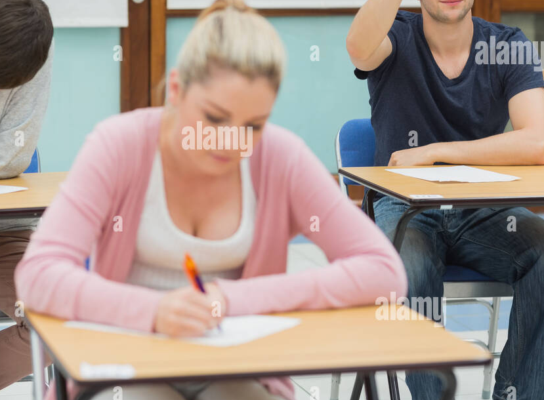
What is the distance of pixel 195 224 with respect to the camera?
5.77 ft

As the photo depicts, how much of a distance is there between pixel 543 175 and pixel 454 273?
34 centimetres

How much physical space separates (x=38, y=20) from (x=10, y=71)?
0.42ft

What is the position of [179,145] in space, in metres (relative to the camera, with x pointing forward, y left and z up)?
(1.71, 0.15, 0.09)

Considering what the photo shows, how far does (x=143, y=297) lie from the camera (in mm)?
1540

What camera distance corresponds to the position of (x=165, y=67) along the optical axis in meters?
5.14

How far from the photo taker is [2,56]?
7.57 ft

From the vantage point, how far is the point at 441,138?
2.97 m

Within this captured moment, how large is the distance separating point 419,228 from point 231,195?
3.50 ft

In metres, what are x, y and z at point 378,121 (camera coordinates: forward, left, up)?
(3.00, -0.30, 0.22)

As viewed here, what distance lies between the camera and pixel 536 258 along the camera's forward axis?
267 centimetres

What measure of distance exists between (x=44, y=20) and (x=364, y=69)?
3.21ft

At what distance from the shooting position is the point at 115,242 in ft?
5.60

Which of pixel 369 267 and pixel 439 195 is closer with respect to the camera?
pixel 369 267

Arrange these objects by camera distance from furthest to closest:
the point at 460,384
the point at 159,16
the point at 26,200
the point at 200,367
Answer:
1. the point at 159,16
2. the point at 460,384
3. the point at 26,200
4. the point at 200,367

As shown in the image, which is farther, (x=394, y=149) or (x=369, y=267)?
(x=394, y=149)

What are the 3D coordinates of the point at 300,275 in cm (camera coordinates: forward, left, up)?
(168, -4, -12)

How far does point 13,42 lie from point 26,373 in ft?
2.79

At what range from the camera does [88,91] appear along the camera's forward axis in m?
5.17

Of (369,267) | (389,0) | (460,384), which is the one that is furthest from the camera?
(460,384)

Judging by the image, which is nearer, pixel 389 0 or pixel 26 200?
pixel 26 200

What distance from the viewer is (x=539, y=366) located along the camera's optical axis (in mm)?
2711

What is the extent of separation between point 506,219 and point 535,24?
10.6 ft
